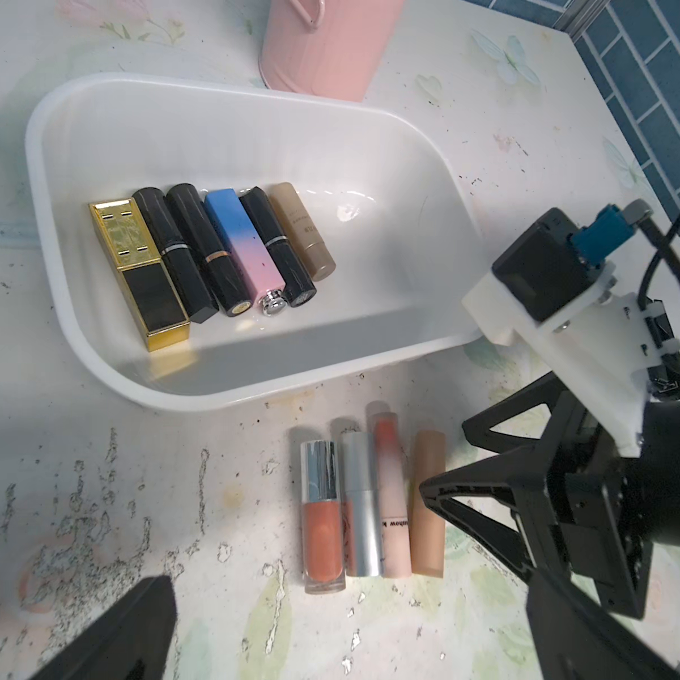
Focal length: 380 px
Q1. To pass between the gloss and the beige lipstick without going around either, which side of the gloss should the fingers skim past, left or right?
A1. right

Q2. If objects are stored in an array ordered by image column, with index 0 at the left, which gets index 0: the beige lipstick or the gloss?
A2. the gloss

